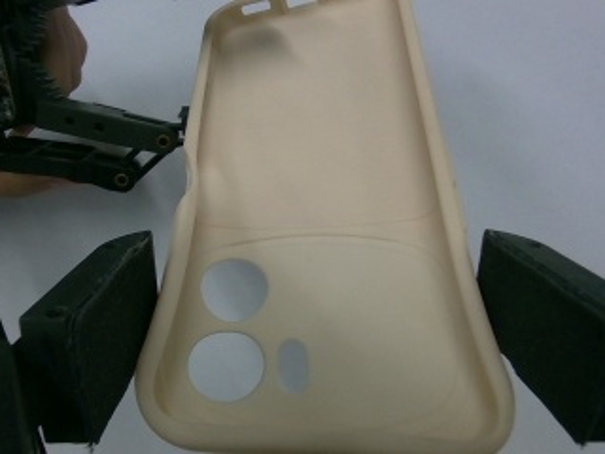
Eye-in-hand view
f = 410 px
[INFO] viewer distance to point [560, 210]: 19.5 cm.
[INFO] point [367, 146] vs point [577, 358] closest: Point [577, 358].
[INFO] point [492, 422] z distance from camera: 7.6 cm.
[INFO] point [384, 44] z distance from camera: 15.5 cm.
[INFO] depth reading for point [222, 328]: 8.9 cm.
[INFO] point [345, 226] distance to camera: 10.2 cm.
